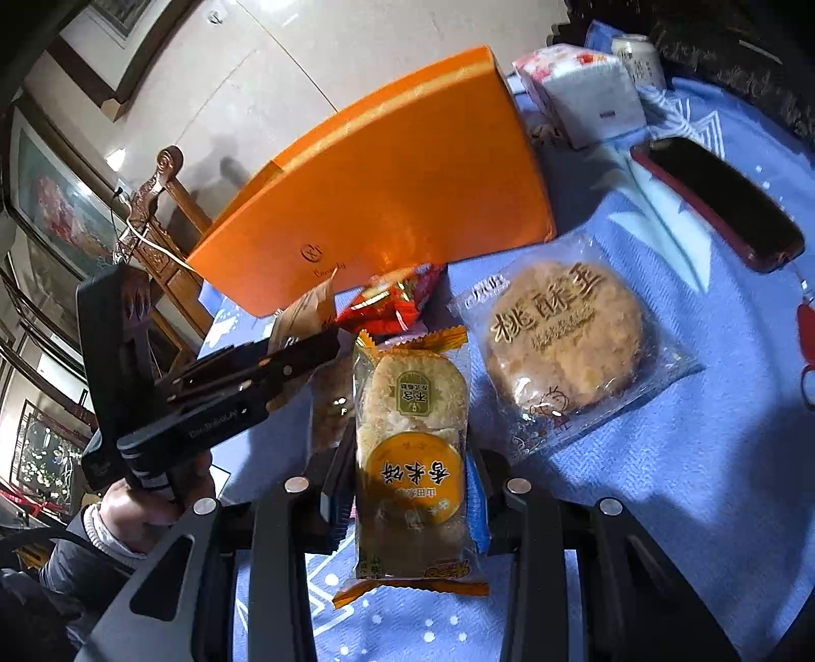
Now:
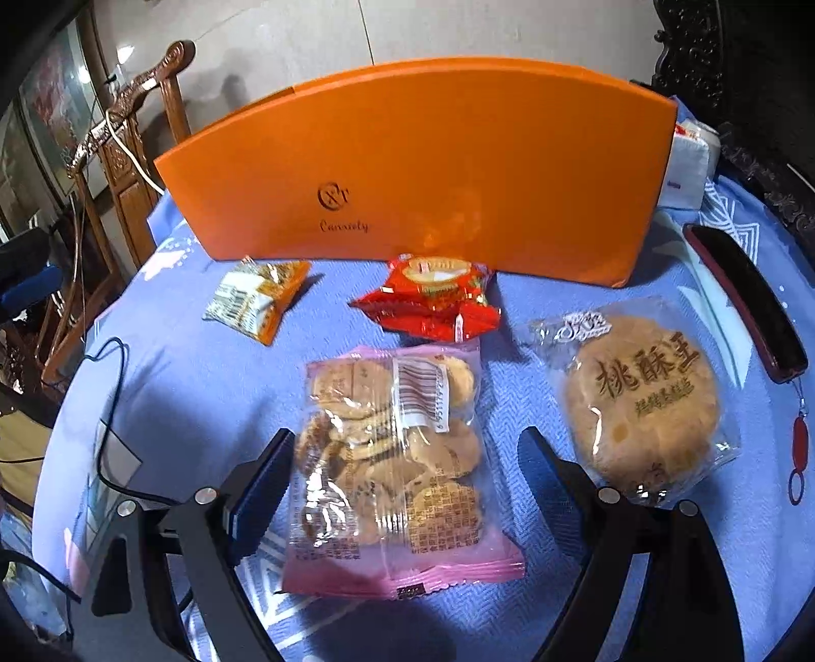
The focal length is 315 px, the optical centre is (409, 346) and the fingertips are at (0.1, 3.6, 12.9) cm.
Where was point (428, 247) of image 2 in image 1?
[389, 265]
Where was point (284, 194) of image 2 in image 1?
[282, 260]
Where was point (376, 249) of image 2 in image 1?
[358, 278]
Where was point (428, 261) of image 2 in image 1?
[387, 276]
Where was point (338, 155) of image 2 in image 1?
[304, 222]
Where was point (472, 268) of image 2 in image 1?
[412, 271]
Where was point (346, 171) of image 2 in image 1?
[313, 231]
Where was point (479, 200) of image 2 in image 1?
[405, 217]
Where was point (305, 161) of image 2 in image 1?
[284, 234]
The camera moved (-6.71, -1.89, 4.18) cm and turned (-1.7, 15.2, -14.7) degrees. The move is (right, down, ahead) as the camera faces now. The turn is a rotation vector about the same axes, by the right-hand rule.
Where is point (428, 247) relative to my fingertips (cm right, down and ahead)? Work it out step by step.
Match in image 1: (389, 265)
Lens distortion: small
With the camera's turn undone = (389, 265) rotated by (1.7, -15.2, 14.7) degrees = (326, 237)
Disparity in x = 326 - 428 = -102 px
Pixels from centre = 326 - 409 = -83 px
Depth = (focal length * move right - pixels from centre * move ahead) / disparity = (315 * (-6.71) - (-83) * 4.18) / (-102) = (-2113.65 - (-346.94)) / (-102) = -1766.71 / (-102) = 17.3 cm
Right of the camera ≈ 1.1 cm
Down from the camera ≈ -5.7 cm
From the fingertips = (right, down, depth) - fingertips = (1.1, -5.7, 17.3) - (0.1, 3.6, 12.9) = (1.0, -9.3, 4.4) cm
Would closing now pinch that exact spot? no
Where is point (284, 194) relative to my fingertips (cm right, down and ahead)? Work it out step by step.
Match in image 1: (282, 260)
Lens distortion: noticeable, but triangulation still works here
With the camera's turn undone = (282, 260) rotated by (1.7, -15.2, 14.7) degrees = (203, 190)
Disparity in x = 203 - 284 = -81 px
Pixels from centre = 203 - 409 = -206 px
Depth = (focal length * move right - pixels from centre * move ahead) / disparity = (315 * (-6.71) - (-206) * 4.18) / (-81) = (-2113.65 - (-861.08)) / (-81) = -1252.57 / (-81) = 15.5 cm
Right of the camera ≈ -7.1 cm
Down from the camera ≈ -8.8 cm
From the fingertips = (right, down, depth) - fingertips = (-7.1, -8.8, 15.5) - (0.1, 3.6, 12.9) = (-7.2, -12.4, 2.6) cm
Would closing now pinch that exact spot? no
